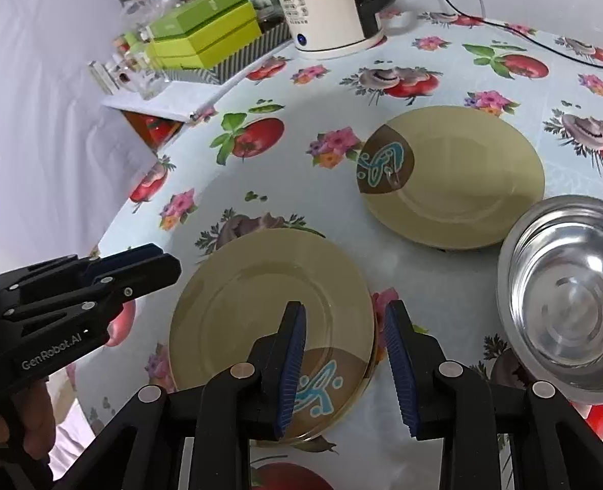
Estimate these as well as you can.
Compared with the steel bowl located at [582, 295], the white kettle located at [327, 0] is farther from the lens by 7.3 inches.
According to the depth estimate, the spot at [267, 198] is 11.3 inches from the camera.
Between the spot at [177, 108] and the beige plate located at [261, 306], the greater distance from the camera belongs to the spot at [177, 108].
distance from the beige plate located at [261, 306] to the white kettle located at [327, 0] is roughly 15.3 inches
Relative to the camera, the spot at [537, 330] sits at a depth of 5.8 inches.
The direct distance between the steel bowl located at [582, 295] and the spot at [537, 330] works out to 1.7 inches.
